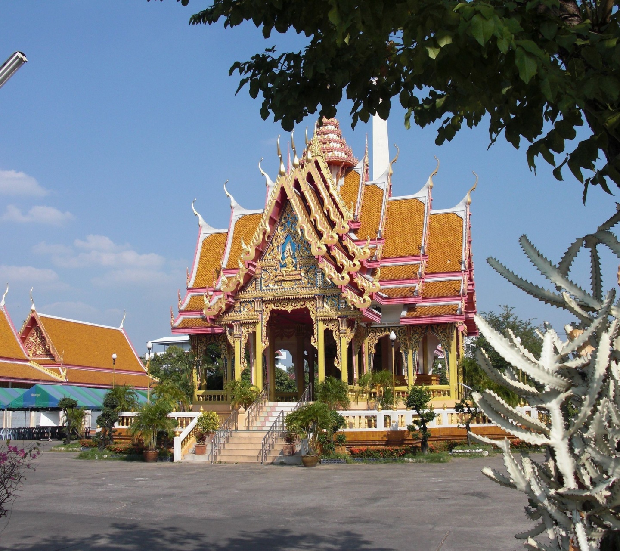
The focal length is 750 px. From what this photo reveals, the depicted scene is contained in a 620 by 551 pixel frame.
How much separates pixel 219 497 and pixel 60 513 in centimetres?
252

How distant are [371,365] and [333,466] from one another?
573 cm

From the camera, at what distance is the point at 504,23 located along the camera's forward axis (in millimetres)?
3930

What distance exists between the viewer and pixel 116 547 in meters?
7.56

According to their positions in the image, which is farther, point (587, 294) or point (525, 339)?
point (525, 339)

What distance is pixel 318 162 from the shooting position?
23562 mm

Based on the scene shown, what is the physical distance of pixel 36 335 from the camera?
133 feet

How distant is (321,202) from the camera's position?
22.9 meters

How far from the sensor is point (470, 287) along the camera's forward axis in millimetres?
25984

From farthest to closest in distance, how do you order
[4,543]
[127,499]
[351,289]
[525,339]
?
[525,339] → [351,289] → [127,499] → [4,543]

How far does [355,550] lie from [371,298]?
13.1m

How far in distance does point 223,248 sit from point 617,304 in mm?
24711

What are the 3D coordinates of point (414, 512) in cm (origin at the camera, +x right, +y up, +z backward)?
(134, -304, -956)

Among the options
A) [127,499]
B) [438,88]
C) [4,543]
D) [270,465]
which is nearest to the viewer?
[438,88]

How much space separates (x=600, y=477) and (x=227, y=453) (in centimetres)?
1603

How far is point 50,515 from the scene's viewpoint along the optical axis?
9.59 m

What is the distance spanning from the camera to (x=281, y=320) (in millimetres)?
24891

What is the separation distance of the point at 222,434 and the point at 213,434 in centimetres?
55

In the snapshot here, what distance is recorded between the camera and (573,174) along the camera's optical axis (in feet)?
14.0

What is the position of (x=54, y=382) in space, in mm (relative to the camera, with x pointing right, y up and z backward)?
(-12843, -5377, -37531)

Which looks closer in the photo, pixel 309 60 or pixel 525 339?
pixel 309 60

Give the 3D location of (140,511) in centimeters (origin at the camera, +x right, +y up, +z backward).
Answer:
(-230, -320, -1012)

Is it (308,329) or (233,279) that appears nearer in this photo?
(233,279)
